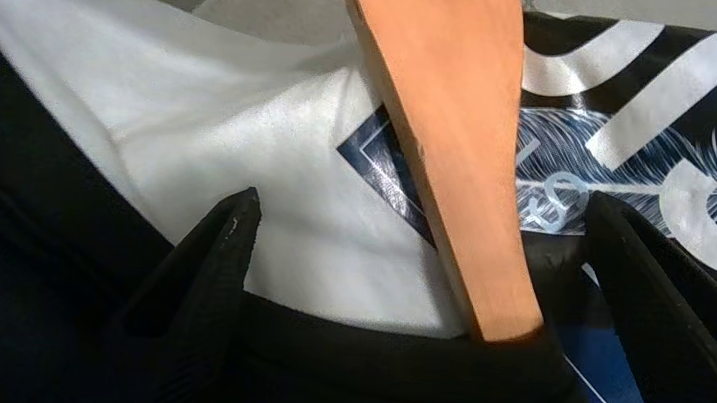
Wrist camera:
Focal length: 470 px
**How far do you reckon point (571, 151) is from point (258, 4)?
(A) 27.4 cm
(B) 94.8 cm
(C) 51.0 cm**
C

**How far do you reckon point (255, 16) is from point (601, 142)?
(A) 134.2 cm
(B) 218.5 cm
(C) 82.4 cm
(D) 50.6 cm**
D

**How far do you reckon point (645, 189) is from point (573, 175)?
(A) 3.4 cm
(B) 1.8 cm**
B

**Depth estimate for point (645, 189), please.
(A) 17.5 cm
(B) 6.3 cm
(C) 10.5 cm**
C

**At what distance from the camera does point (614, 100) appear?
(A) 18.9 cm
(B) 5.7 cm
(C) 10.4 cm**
C

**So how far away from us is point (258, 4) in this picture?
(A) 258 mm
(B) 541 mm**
B

